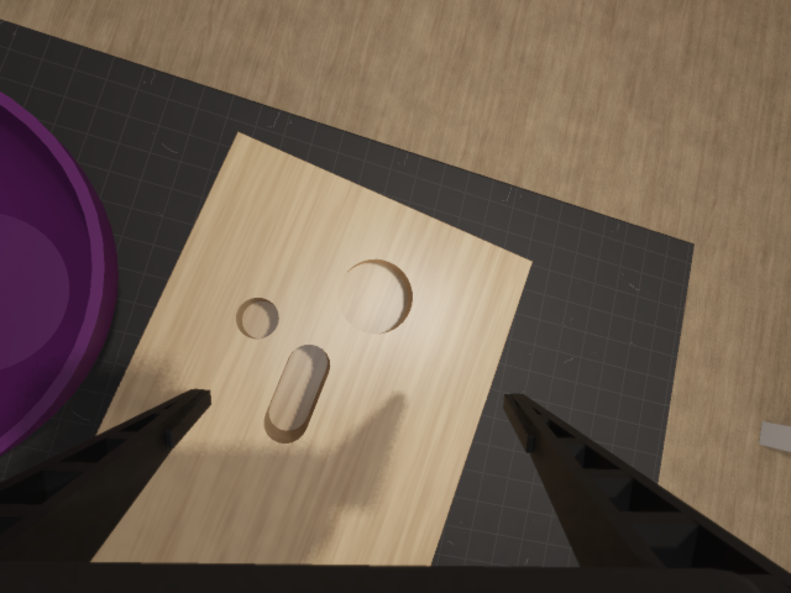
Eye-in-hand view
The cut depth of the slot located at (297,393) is 3 centimeters.
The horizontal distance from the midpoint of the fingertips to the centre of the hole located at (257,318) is 5 centimeters.
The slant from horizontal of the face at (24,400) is 52°.
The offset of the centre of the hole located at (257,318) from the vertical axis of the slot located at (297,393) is 4 centimeters.
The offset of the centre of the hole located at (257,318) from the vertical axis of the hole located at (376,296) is 6 centimeters.
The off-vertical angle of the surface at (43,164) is 30°.
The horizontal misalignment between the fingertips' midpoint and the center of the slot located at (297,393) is 2 centimeters.
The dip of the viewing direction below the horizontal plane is 78°.
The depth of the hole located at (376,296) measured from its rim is 1 centimeter.
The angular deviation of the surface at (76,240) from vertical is 45°.
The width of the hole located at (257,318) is 2 centimeters.
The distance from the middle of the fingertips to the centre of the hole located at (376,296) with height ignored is 5 centimeters.
